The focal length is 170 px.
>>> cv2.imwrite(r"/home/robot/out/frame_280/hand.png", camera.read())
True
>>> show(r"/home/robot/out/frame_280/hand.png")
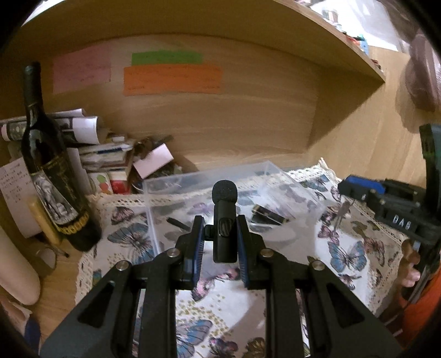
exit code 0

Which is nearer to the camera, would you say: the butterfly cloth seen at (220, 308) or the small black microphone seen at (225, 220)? small black microphone
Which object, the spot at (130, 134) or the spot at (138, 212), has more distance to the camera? spot at (130, 134)
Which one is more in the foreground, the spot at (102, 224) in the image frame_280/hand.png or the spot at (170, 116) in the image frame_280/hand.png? spot at (102, 224) in the image frame_280/hand.png
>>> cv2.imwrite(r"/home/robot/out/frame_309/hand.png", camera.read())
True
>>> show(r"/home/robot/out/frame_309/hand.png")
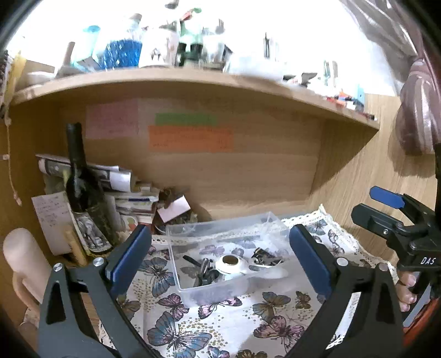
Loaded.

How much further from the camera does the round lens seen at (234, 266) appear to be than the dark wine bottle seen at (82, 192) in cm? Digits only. 8.9
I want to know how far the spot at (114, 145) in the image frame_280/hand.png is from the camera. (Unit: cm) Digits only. 23.1
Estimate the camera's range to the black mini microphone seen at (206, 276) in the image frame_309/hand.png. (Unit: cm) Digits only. 27.3
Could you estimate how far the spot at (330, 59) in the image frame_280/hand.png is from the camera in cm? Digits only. 24.7
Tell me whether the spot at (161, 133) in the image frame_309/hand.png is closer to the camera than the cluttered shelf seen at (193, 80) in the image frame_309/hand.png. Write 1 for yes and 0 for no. 0
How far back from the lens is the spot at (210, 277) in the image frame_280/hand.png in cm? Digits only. 20.3
